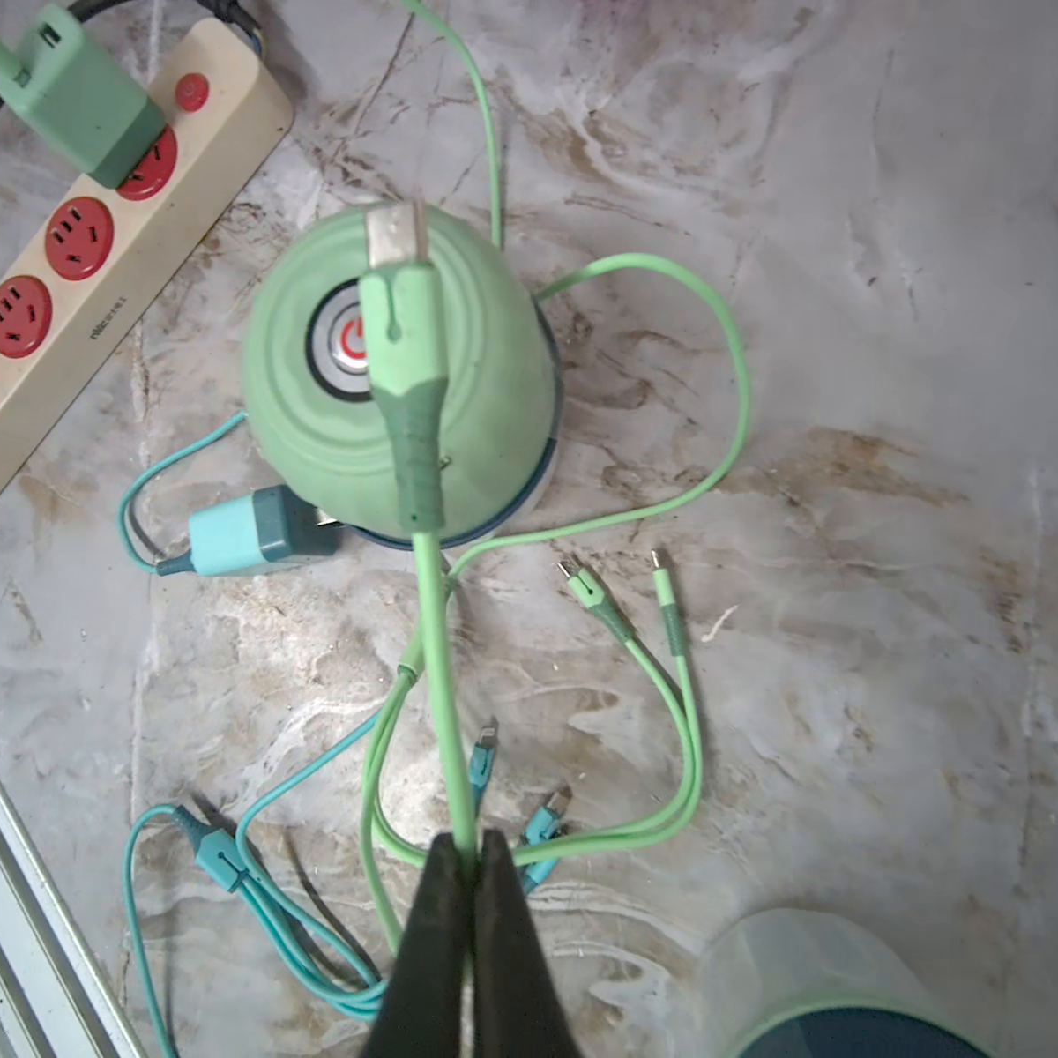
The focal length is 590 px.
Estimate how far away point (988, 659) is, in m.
0.206
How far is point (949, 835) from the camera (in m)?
0.204
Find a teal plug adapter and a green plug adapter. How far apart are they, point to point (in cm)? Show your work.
Teal plug adapter: at (234, 543), depth ≈ 22.8 cm
Green plug adapter: at (75, 101), depth ≈ 23.0 cm
Gap across the image ≈ 17.2 cm
Depth gap = 23.0 - 22.8 = 0.2 cm
Straight-line distance = sqrt(gap across the image^2 + depth gap^2) = sqrt(17.2^2 + 0.2^2) = 17.2 cm
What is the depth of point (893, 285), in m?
0.221
